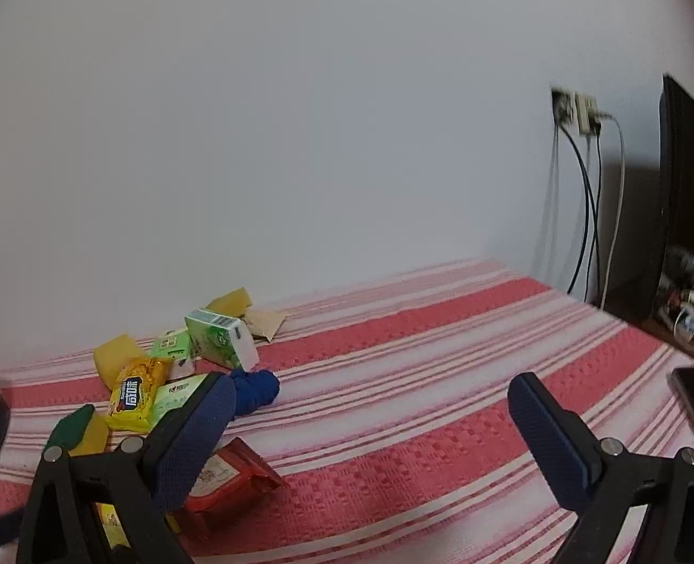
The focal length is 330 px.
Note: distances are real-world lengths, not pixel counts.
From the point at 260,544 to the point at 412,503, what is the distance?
0.107m

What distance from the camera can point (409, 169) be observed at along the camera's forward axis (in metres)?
0.481

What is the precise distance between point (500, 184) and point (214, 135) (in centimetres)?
48.8

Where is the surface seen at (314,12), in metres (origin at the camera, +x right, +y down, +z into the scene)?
(-0.051, -0.363, 0.341)

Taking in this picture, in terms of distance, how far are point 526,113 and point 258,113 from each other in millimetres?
496

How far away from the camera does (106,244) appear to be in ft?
1.204

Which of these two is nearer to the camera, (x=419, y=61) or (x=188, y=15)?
(x=188, y=15)

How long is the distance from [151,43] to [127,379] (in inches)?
15.73

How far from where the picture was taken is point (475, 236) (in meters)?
0.572

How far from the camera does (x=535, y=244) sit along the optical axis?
0.645 metres

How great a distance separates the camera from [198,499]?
169mm

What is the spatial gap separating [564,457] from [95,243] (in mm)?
508

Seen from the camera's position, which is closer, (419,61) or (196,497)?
(196,497)

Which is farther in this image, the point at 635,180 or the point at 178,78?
the point at 635,180

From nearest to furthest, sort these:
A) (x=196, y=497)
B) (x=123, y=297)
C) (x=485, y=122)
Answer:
(x=196, y=497)
(x=123, y=297)
(x=485, y=122)

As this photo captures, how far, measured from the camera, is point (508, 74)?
1.563ft

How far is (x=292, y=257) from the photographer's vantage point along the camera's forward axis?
1.537 ft

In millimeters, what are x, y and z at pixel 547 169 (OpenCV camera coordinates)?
(421, -237, 585)

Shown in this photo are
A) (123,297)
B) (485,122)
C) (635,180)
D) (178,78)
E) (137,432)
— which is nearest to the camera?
(137,432)

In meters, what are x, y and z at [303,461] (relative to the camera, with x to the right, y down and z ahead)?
(-0.035, 0.139, 0.232)

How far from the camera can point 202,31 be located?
0.304 meters

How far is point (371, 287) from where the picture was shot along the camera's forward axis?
50.5cm

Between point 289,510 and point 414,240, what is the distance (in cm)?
43.5
